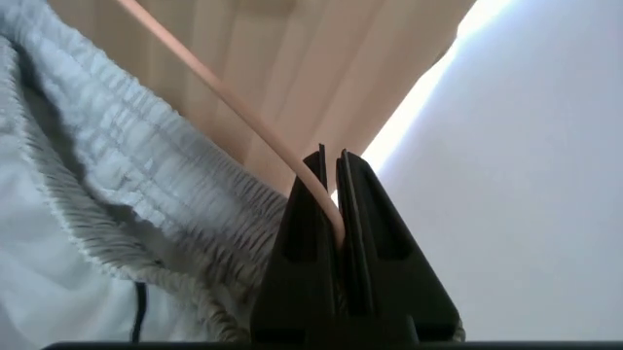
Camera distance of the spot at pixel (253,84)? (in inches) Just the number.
28.6
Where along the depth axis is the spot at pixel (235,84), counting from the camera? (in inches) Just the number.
27.9
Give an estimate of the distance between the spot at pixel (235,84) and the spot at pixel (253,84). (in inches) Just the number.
1.7
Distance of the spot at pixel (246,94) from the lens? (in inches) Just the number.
29.4
